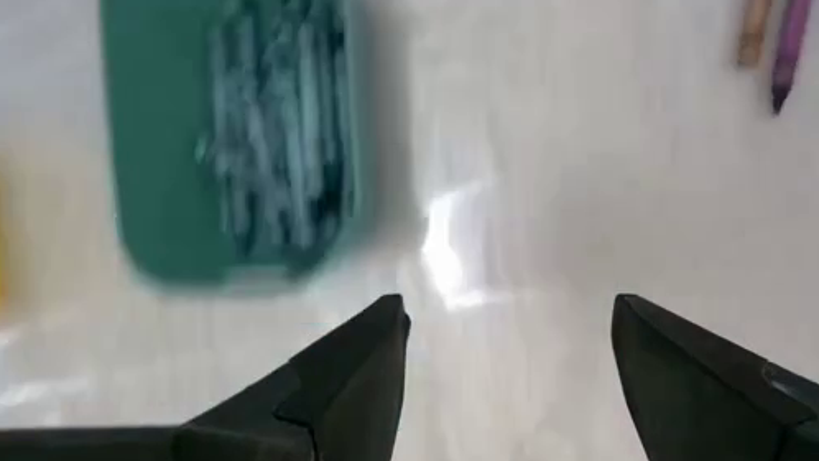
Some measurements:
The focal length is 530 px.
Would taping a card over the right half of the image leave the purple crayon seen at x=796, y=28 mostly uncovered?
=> No.
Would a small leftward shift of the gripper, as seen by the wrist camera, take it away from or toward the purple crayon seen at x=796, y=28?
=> Away from.
